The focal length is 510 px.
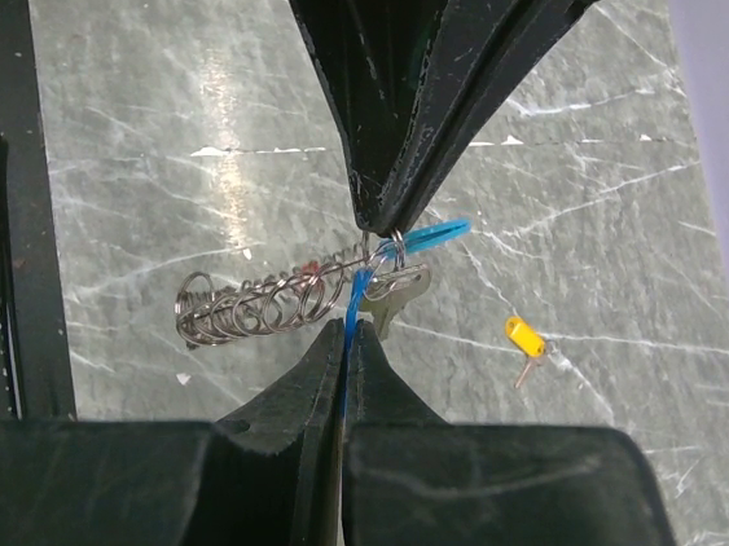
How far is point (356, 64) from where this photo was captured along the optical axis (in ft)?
0.436

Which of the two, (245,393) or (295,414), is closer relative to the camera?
(295,414)

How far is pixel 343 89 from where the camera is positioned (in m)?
0.140

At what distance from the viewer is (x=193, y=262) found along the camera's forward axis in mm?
395

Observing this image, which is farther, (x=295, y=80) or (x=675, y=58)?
(x=675, y=58)

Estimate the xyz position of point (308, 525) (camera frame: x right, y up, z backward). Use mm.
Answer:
(-7, -31, -61)

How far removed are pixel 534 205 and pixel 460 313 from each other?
146mm

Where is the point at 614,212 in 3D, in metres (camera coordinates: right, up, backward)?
(0.280, 0.067, -0.566)

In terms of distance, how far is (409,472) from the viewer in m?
0.032

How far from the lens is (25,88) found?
0.369 meters

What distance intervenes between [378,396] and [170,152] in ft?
1.194

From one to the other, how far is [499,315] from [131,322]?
0.325 m

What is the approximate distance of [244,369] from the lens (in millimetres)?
400

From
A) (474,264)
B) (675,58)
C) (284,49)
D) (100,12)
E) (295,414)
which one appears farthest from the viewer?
(675,58)

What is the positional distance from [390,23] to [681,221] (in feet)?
2.013

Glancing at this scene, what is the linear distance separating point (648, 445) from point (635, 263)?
0.652ft

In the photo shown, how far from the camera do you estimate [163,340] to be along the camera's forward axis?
15.00 inches

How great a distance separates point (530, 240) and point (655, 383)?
0.223 meters

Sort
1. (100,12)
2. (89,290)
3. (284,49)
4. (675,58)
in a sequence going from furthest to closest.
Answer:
(675,58)
(284,49)
(100,12)
(89,290)

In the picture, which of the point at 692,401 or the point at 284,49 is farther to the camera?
the point at 692,401

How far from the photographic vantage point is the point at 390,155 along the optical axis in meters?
0.135

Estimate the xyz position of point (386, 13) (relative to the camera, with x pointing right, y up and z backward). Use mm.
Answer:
(5, 61, -119)

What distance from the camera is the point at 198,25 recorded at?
417 millimetres
